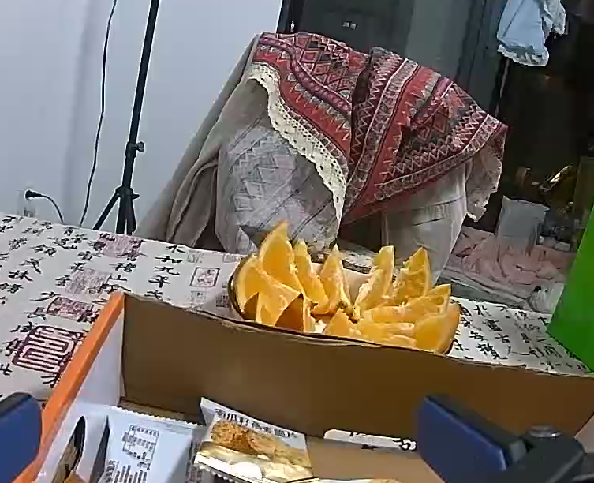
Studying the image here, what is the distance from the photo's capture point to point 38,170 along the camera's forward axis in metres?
1.49

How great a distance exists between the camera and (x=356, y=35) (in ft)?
6.15

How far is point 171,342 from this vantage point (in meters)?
0.32

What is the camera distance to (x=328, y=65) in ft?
3.65

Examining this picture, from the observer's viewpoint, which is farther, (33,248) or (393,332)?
(33,248)

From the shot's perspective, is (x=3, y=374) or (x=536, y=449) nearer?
(x=536, y=449)

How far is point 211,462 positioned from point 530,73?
9.619 feet

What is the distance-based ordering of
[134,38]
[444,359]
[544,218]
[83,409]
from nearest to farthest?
[83,409], [444,359], [134,38], [544,218]

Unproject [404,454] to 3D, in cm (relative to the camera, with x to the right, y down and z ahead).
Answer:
(6.8, 12.9, 34.3)

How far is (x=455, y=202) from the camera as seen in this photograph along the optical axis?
1.19 metres

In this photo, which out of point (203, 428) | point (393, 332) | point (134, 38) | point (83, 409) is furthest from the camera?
point (134, 38)

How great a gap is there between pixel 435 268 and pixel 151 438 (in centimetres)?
103.7

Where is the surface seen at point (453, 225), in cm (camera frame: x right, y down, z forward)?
(33.0, -3.5, 121.7)

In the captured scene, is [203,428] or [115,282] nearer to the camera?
[203,428]

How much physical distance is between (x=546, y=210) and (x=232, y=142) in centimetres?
276.9

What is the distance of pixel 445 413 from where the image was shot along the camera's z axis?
0.12 metres

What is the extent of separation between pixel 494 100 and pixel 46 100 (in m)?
2.01

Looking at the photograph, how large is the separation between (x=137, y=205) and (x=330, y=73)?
32.62 inches

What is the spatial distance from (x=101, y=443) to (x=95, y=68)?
1.57 meters

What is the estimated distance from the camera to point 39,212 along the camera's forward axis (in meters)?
1.54

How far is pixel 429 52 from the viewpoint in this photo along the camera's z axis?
6.244 ft

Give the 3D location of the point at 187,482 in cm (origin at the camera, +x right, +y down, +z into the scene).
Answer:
(-5.0, 11.4, 25.9)

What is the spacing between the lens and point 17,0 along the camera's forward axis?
1114mm
